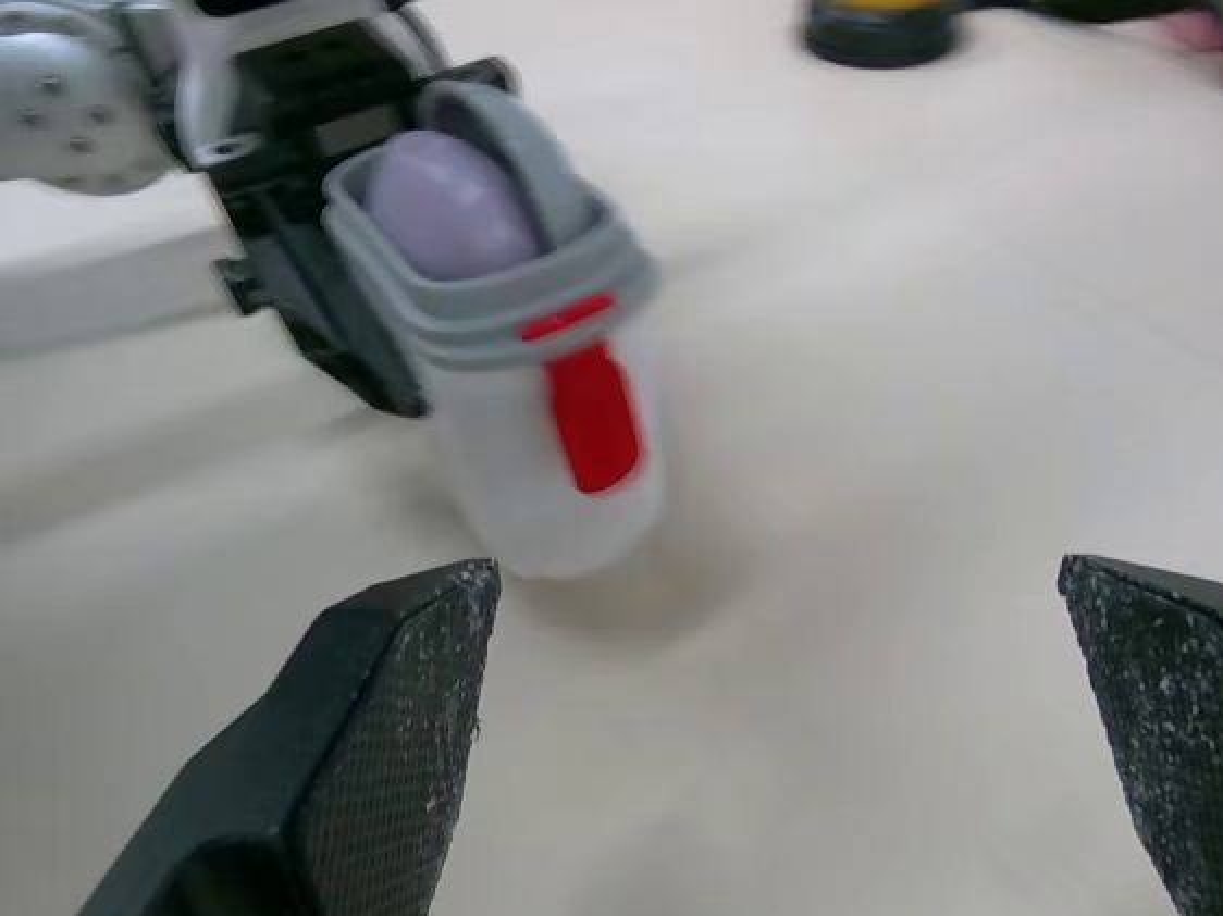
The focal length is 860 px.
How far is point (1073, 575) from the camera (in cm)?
10.2
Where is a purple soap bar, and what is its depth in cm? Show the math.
Pixel: (442, 201)
Edges: (401, 250), (499, 168)
Size in the image = √((499 - 401)² + (250 - 168)²) = 128 px
Real size ≈ 2.4 cm
Depth = focal length × real size / size in the image = 860 × 2.4 / 128 = 16.1 cm
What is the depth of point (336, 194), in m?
0.17
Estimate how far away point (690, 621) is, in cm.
19.9
